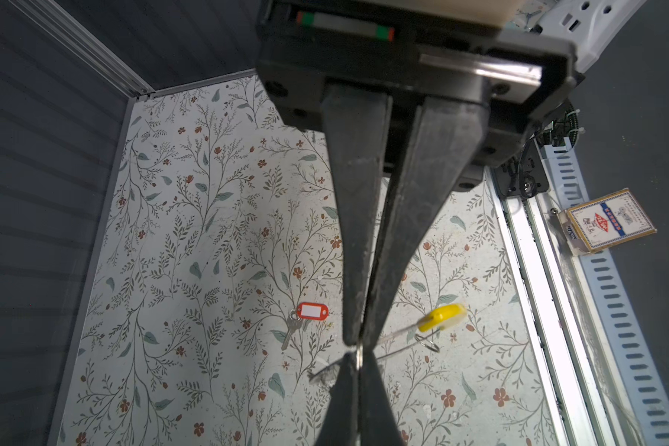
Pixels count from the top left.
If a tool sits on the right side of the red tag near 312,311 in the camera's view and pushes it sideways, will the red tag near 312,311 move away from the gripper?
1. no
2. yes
2

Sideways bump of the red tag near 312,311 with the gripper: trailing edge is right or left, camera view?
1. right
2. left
1

